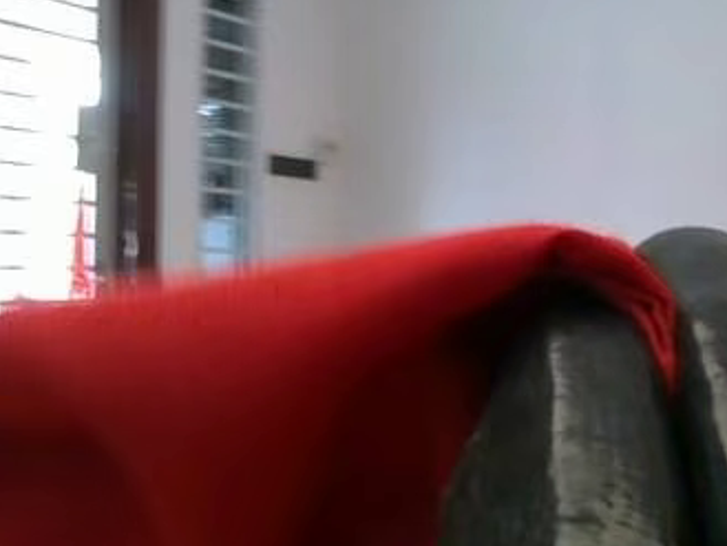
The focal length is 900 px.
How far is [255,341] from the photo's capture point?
0.07m

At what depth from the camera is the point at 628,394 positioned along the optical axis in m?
0.06

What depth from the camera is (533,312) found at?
0.07m

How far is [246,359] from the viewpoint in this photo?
72mm

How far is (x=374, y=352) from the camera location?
0.230 ft
